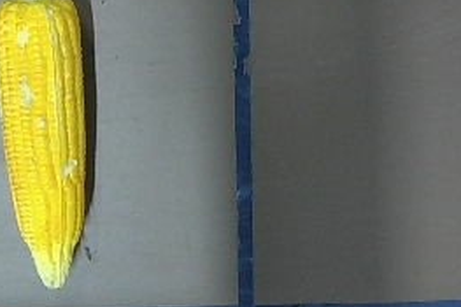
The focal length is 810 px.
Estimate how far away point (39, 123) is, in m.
0.468
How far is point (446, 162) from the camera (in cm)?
51.5
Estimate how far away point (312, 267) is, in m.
0.529
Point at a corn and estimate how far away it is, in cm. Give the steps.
Position in the image: (37, 55)
Opposite edges: (3, 142), (84, 136)
Size in pixels = sqrt((84 - 3)^2 + (142 - 136)^2) = 81 px
Physical size: about 4.7 cm
Distance from the camera = focal length * physical size / size in pixels = 810 * 4.7 / 81 = 47.0 cm
